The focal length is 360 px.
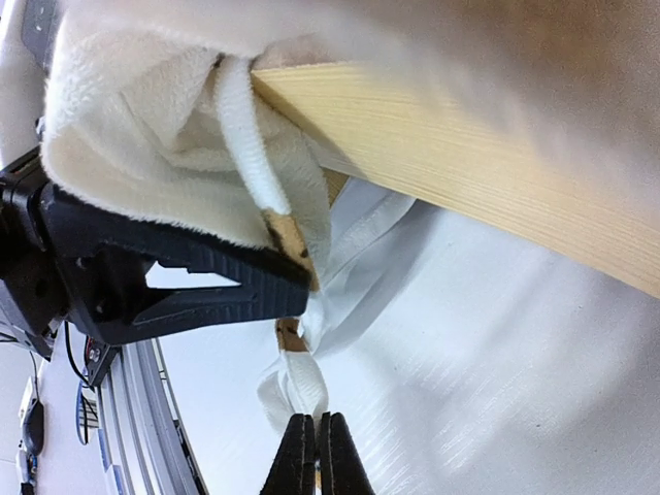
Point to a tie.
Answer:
(294, 383)

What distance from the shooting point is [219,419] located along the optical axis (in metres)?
0.181

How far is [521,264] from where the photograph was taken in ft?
0.376

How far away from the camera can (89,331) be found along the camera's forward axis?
4.29 inches

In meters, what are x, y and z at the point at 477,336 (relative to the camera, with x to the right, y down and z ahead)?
(0.055, 0.031, 0.115)

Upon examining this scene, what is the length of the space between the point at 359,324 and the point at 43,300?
12.4 cm

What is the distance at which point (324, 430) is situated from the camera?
8.2 cm

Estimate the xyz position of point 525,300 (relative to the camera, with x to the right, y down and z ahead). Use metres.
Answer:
(0.071, 0.018, 0.109)

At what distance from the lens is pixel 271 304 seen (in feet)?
0.349

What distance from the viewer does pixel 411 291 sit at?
14.0cm

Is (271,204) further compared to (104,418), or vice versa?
(104,418)

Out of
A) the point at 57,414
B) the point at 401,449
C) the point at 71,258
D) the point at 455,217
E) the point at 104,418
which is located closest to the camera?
the point at 71,258

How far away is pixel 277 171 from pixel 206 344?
0.154m

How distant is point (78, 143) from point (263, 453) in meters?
0.154

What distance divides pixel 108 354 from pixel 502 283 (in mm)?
319

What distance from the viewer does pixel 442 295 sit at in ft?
0.428

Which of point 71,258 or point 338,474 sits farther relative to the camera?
point 71,258

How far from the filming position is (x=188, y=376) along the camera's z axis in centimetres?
21.5
